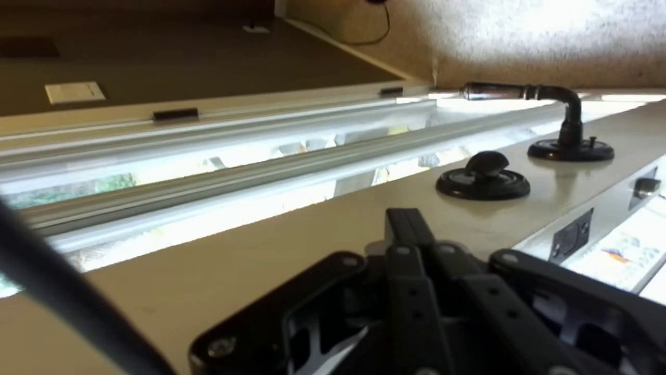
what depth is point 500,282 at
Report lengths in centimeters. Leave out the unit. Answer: 10.2
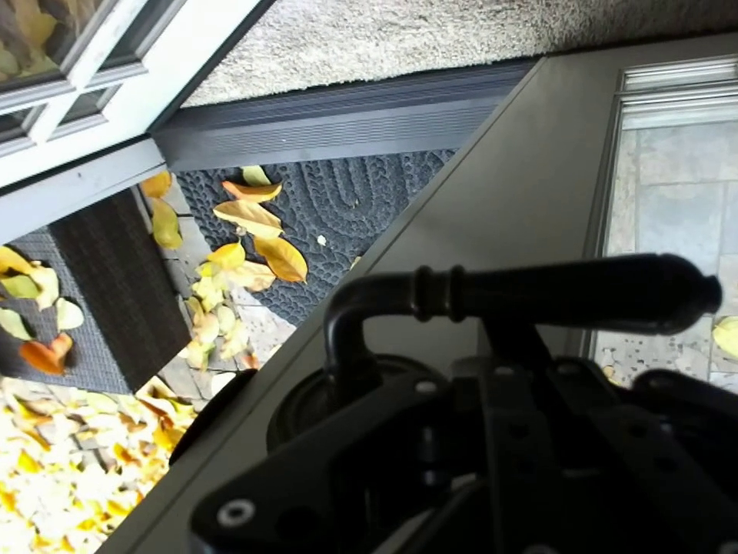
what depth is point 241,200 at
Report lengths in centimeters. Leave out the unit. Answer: 150.6
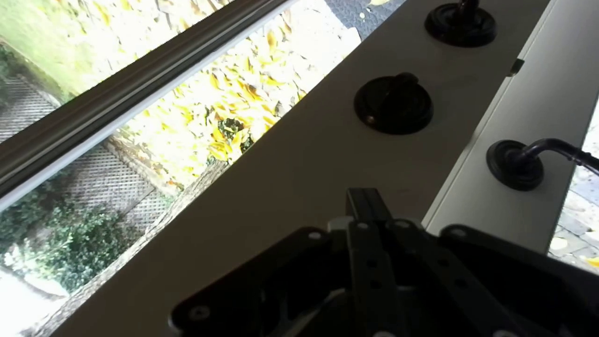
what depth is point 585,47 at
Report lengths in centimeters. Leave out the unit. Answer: 57.5
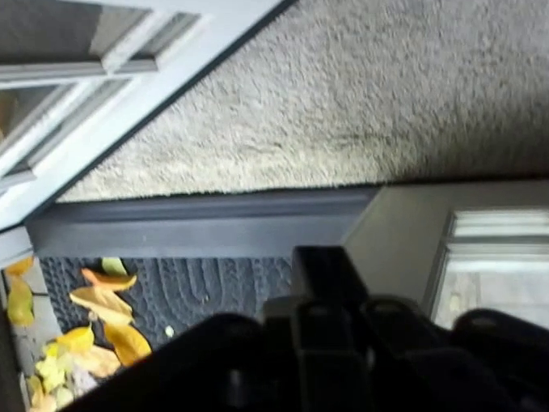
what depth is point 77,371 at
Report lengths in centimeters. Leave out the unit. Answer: 181.0
